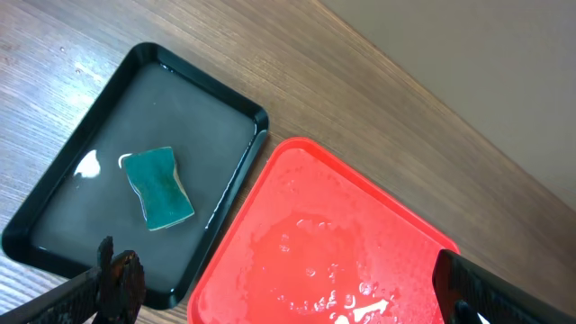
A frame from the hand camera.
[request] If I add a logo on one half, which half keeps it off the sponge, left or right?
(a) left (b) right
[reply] b
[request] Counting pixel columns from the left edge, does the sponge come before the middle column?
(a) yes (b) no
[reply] a
